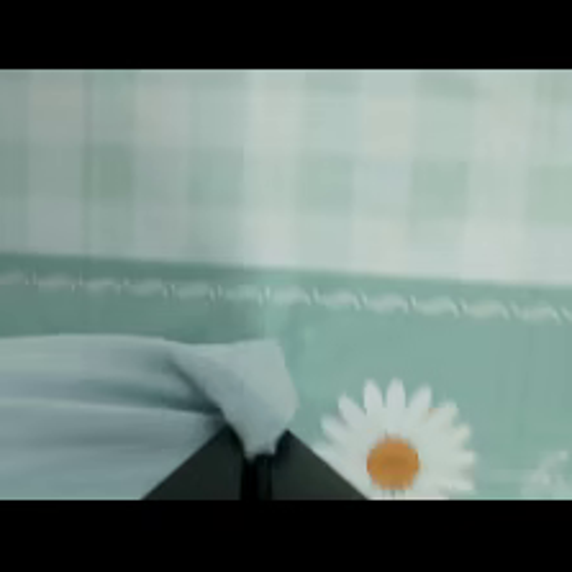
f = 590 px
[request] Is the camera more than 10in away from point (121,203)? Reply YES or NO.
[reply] YES
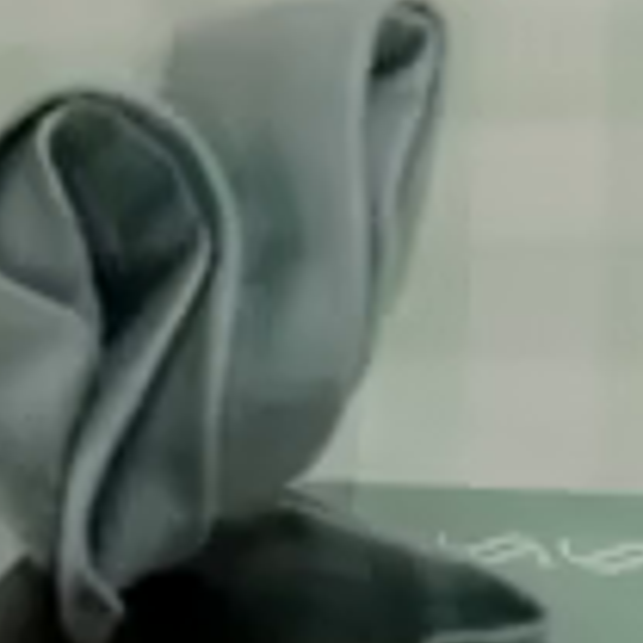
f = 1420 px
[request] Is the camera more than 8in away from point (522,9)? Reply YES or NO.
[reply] YES
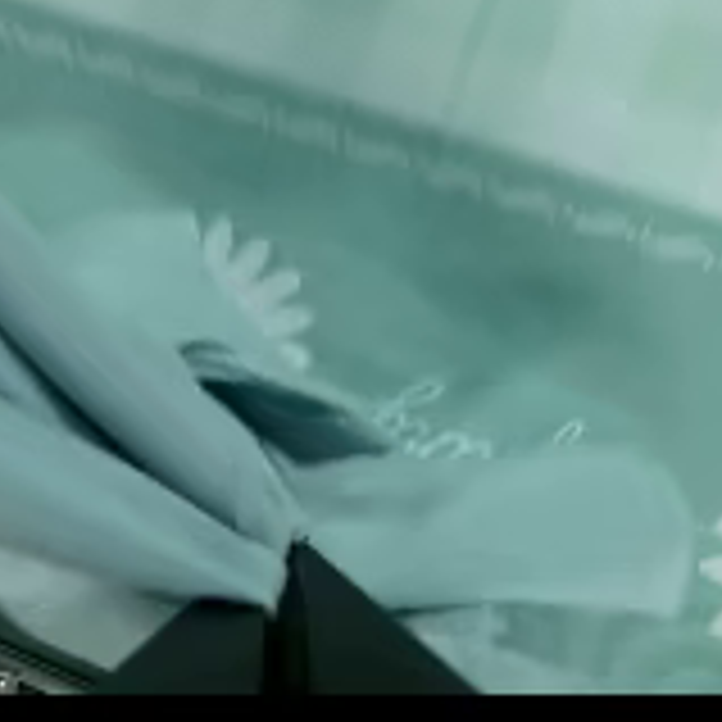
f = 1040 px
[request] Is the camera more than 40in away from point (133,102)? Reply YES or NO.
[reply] NO
